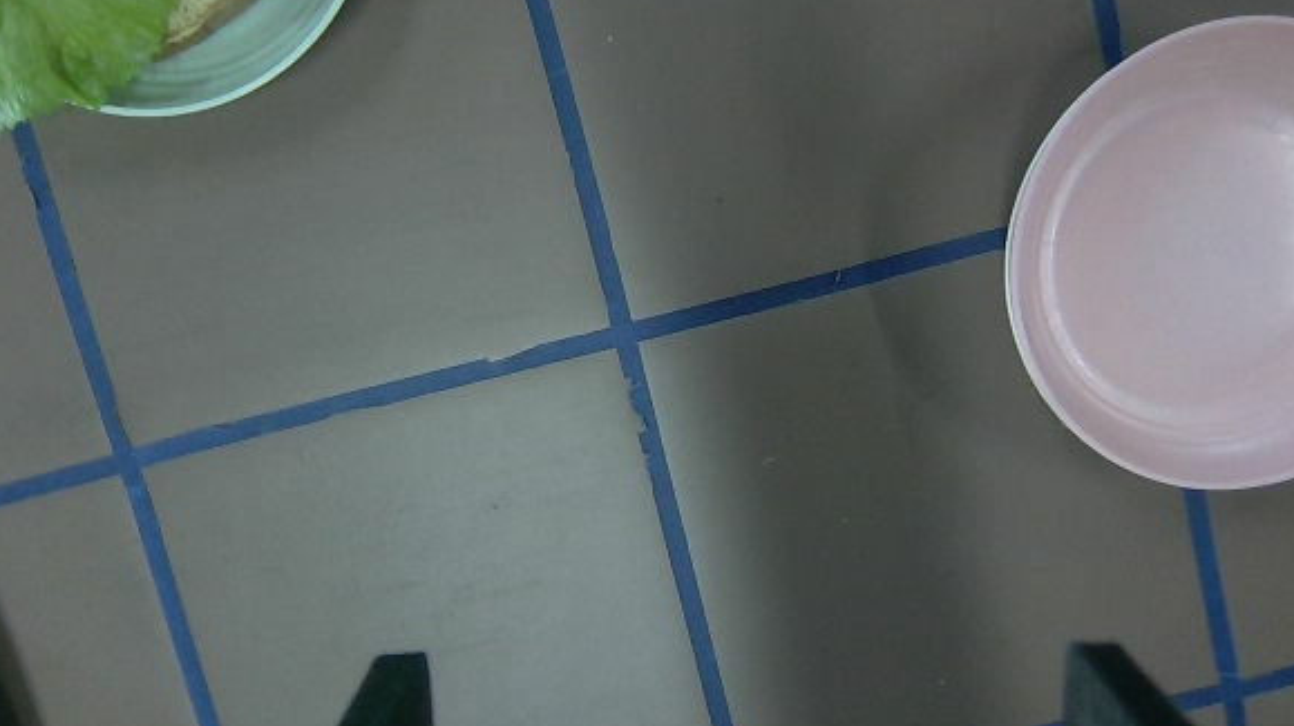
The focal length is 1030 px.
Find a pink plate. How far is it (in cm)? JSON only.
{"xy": [1187, 262], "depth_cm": 48.2}
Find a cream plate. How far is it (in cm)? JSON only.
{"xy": [244, 54], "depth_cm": 44.9}
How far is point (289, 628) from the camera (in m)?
0.495
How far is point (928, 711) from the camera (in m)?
0.508
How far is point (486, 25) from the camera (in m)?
0.466
